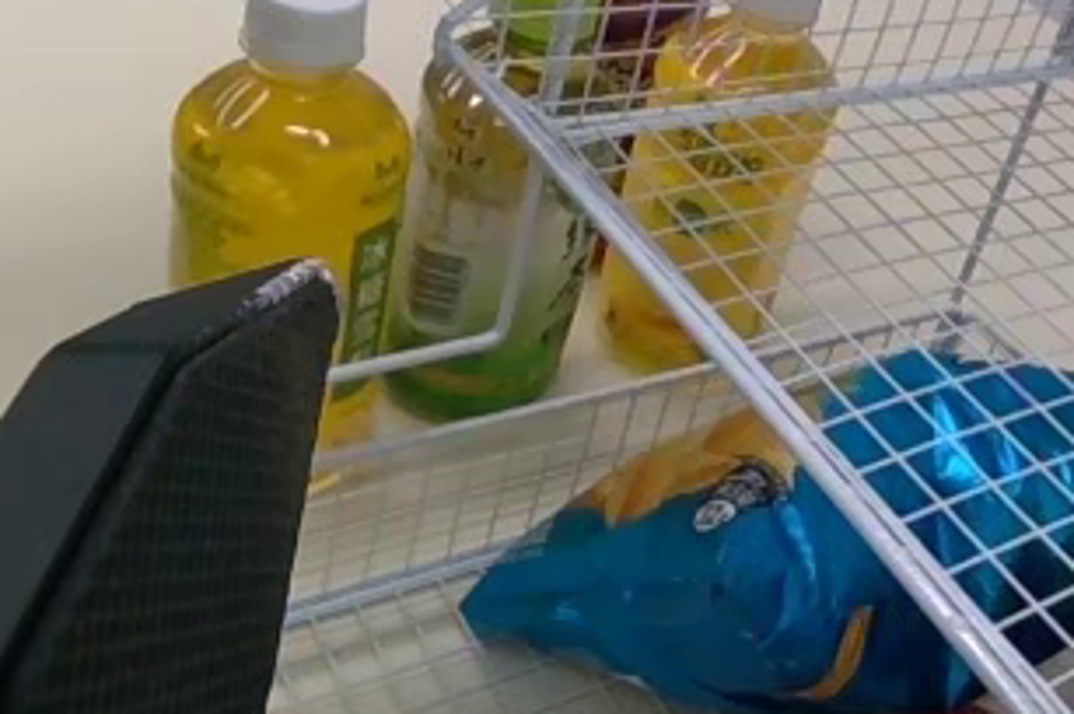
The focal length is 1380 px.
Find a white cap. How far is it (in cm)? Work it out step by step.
Pixel: (302, 22)
Edges: (246, 21), (365, 21)
Size in the image = 365 - 246 = 119 px
Physical size ≈ 3.2 cm
Depth = focal length * physical size / size in the image = 1380 * 3.2 / 119 = 37.1 cm
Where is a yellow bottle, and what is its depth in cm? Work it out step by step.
Pixel: (288, 138)
Edges: (173, 147), (402, 180)
Size in the image = sqrt((402 - 173)^2 + (180 - 147)^2) = 231 px
Physical size ≈ 6.2 cm
Depth = focal length * physical size / size in the image = 1380 * 6.2 / 231 = 37.0 cm
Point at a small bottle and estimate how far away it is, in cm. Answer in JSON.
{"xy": [467, 190], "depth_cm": 41.8}
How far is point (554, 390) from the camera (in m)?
0.490
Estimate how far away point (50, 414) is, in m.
0.070
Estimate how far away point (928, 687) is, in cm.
33.0
